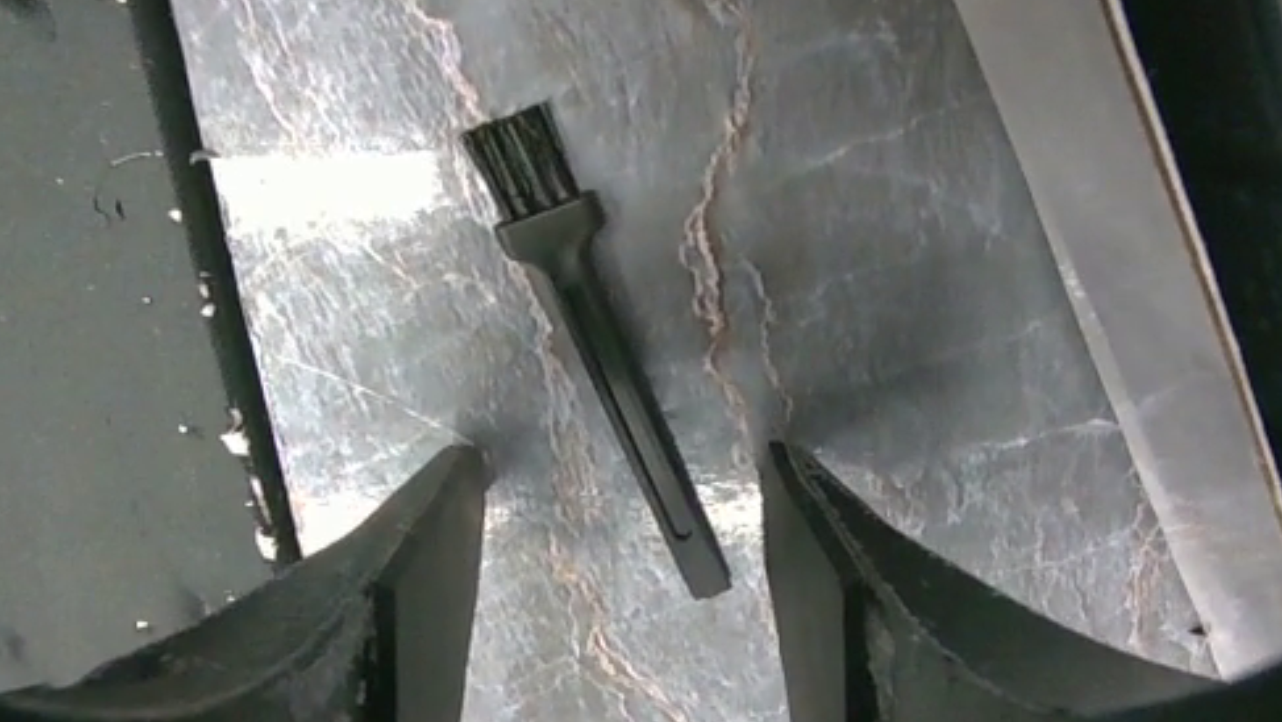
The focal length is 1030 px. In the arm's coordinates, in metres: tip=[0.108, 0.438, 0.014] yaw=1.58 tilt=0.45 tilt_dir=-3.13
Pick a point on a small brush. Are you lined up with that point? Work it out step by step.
Small brush: pixel (593, 357)
Where the gripper would land: (624, 468)
Error right in the image ~ -0.004 m
Error up in the image ~ 0.018 m
Image right, in the arm's axes = (cos(yaw), sin(yaw)) = (cos(1.58), sin(1.58)) = (-0.009, 1.000)
Image up, in the arm's axes = (-sin(yaw), cos(yaw)) = (-1.000, -0.009)
Move = error right * image right + error up * image up = -0.004 * (-0.009, 1.000) + 0.018 * (-1.000, -0.009) = (-0.018, -0.004) m
New position = tip + move = (0.108, 0.438) + (-0.018, -0.004) = (0.090, 0.434) m
Distance to move = sqrt((-0.018)**2 + (-0.004)**2) = 0.018 m
Lined up (within 0.02 m)? 0.018 < 0.02, so yes
